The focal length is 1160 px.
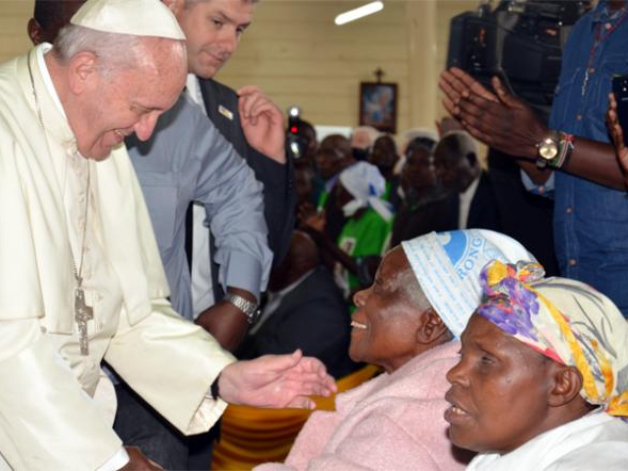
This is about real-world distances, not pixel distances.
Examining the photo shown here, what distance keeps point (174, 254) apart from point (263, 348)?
2.34 meters

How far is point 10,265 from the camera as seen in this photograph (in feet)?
8.94

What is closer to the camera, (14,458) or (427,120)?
(14,458)

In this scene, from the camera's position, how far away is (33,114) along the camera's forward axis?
9.63 feet

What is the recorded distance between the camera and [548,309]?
2.39 m

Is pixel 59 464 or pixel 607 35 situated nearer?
pixel 59 464

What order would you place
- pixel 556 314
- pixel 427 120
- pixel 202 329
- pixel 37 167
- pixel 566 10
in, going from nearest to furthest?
pixel 556 314 < pixel 37 167 < pixel 202 329 < pixel 566 10 < pixel 427 120

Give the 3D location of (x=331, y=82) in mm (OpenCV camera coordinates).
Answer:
(232, -2081, 15829)

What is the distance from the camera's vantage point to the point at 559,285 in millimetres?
2440

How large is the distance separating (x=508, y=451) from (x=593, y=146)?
140 centimetres

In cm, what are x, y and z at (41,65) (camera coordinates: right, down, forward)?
(-69, -43, 295)

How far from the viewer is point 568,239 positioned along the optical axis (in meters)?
3.80

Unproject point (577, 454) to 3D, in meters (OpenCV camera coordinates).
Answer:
(0.52, 0.44, 2.32)

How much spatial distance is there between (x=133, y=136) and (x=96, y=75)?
3.18 feet

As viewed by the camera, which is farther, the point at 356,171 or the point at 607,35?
the point at 356,171

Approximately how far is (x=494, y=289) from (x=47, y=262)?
108cm

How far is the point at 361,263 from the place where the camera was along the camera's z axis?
290 inches

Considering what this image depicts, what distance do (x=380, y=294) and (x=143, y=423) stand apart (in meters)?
0.99

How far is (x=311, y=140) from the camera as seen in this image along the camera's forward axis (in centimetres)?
1009

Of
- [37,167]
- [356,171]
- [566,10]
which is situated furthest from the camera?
[356,171]

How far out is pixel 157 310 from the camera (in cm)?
335

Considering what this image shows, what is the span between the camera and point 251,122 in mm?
4265

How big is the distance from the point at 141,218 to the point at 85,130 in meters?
0.45
